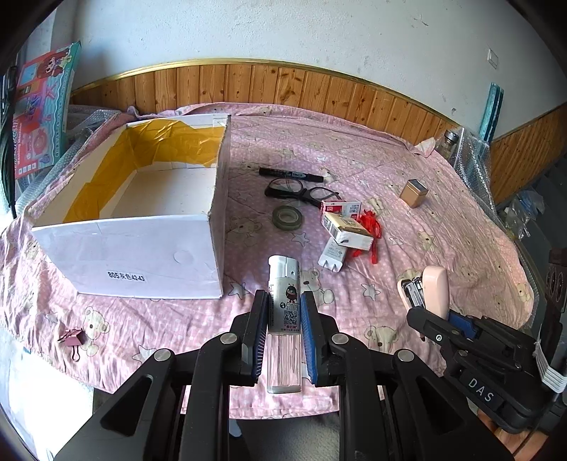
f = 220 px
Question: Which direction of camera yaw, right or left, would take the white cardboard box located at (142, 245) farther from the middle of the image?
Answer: Right

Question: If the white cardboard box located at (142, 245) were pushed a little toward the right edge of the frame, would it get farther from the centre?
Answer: No

